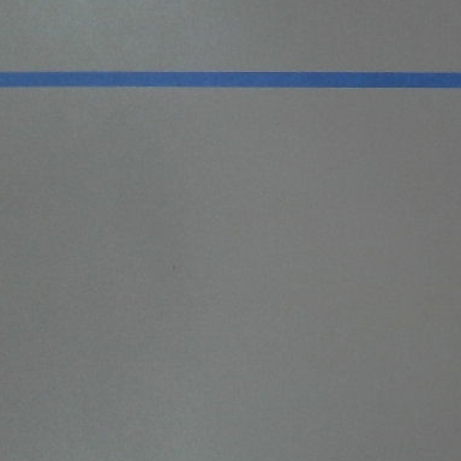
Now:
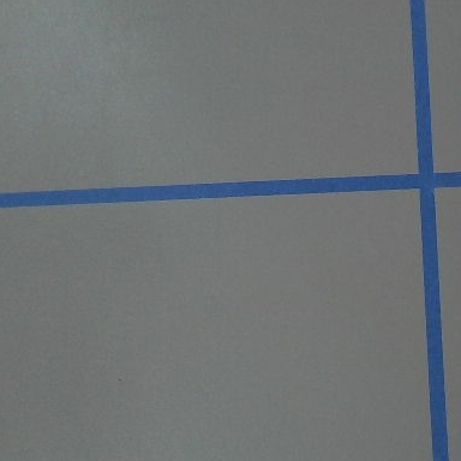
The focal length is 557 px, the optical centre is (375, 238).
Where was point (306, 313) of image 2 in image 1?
[367, 211]
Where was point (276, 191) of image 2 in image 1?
[342, 83]
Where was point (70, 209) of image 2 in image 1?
[127, 91]
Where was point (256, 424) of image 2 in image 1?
[310, 320]
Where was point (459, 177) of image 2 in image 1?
out of view
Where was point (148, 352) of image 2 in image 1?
[202, 242]
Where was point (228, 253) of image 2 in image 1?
[289, 145]
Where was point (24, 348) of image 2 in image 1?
[75, 232]
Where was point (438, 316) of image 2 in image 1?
out of view
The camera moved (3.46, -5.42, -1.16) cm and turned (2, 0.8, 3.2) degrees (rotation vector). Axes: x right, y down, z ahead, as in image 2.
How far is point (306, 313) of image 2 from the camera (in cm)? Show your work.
Same point in image 1: (367, 211)
Lens distortion: small
Corrected for the turn = (367, 211) rotated by (-2, -0.8, -3.2) degrees = (358, 231)
Shift in y = 231 − 313 = -82 px
Pixels from centre = 231 − 238 = -7 px
Depth = (focal length × move down − pixels from centre × move ahead) / shift = (557 × (-5.42) − (-7) × (-1.16)) / (-82) = (-3018.94 − 8.12) / (-82) = -3027.06 / (-82) = 36.9 cm
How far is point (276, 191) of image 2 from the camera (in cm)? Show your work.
Same point in image 1: (342, 83)
Lens distortion: small
Corrected for the turn = (342, 83) rotated by (-2, -0.8, -3.2) degrees = (327, 106)
Shift in y = 106 − 191 = -85 px
Pixels from centre = 106 − 238 = -132 px
Depth = (focal length × move down − pixels from centre × move ahead) / shift = (557 × (-5.42) − (-132) × (-1.16)) / (-85) = (-3018.94 − 153.12) / (-85) = -3172.06 / (-85) = 37.3 cm
